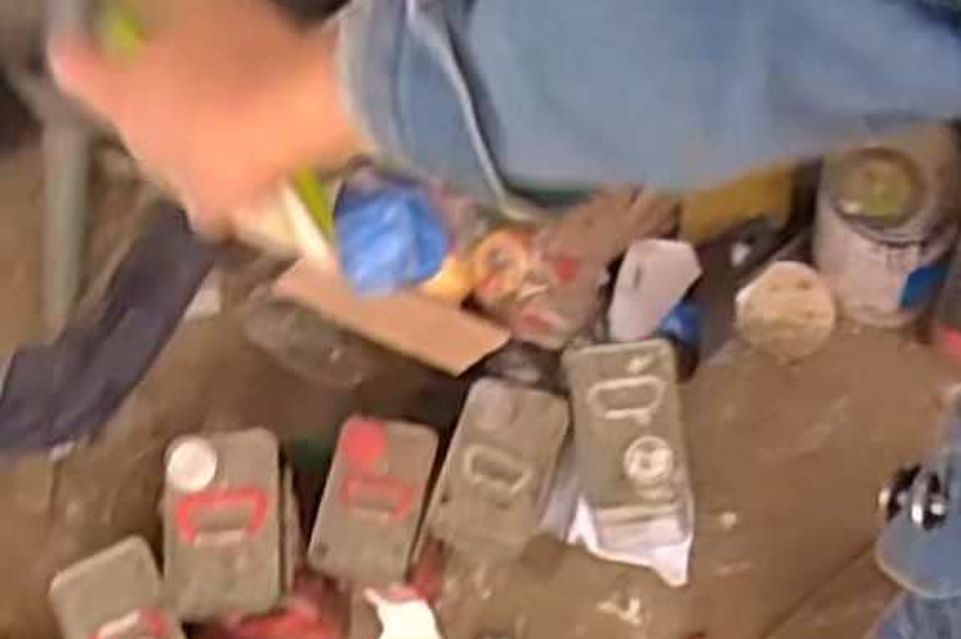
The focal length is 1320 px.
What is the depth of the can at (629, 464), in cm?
138.7
